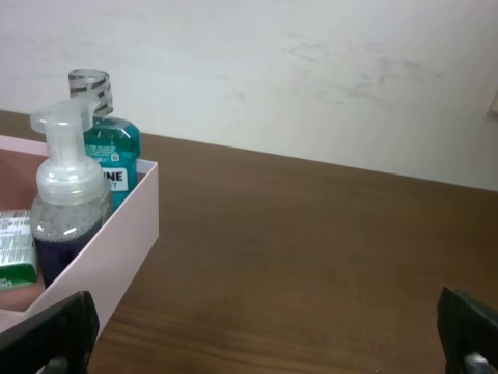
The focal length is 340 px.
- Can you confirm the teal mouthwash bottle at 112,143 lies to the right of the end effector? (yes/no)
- No.
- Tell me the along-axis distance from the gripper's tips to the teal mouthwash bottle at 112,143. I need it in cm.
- 20.8cm.
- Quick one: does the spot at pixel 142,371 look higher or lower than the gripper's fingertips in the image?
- Lower.
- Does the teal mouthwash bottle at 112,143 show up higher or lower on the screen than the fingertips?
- Higher.
